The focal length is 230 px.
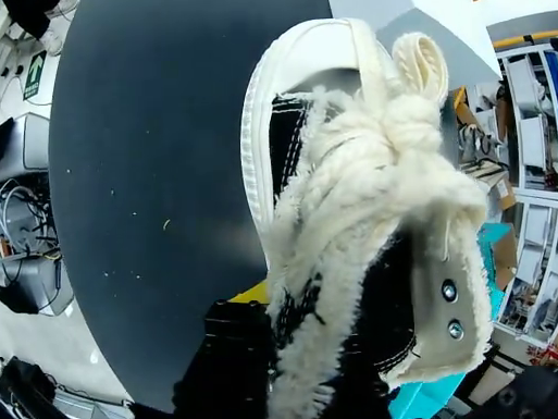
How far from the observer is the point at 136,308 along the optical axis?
21.6 cm

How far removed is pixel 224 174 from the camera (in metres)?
0.232

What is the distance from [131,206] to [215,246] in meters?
0.102

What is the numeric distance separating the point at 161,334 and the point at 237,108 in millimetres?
284

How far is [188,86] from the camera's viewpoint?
20.4 cm

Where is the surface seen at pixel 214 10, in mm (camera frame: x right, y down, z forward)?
(-80, -240, 192)

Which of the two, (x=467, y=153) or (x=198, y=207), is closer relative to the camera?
(x=198, y=207)

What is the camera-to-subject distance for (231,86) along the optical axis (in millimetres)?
219

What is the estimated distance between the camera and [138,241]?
0.691ft

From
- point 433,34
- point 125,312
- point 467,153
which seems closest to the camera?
point 433,34

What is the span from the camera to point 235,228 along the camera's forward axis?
243 mm

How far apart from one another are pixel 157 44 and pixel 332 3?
25.1cm

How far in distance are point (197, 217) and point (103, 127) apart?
146 mm

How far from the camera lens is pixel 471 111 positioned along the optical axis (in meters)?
1.292

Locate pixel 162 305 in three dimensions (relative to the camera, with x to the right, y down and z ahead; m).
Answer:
(-0.135, 0.113, 0.227)

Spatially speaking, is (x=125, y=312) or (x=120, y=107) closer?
(x=120, y=107)

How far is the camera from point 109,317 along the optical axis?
8.07 inches
